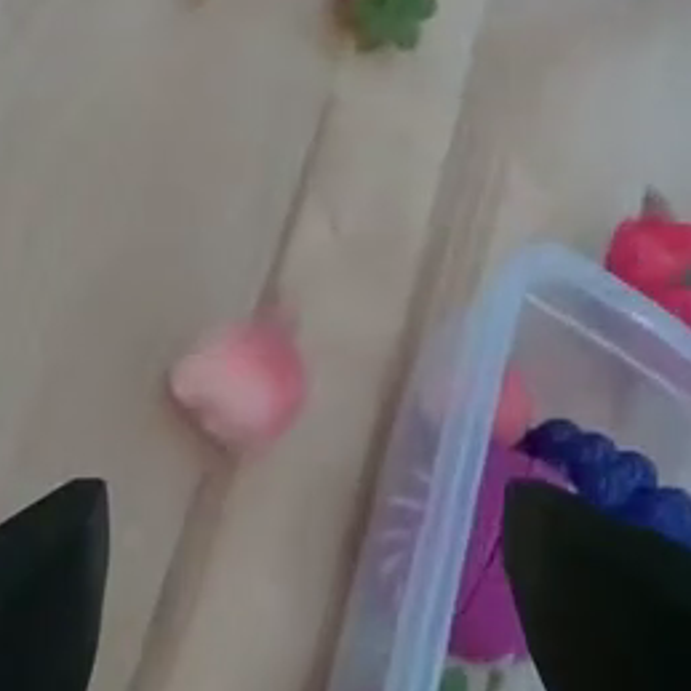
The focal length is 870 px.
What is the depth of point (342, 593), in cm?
23.4
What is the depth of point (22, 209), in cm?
20.7
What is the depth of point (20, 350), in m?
0.202
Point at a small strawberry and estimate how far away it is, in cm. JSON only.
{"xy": [390, 4], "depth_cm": 27.0}
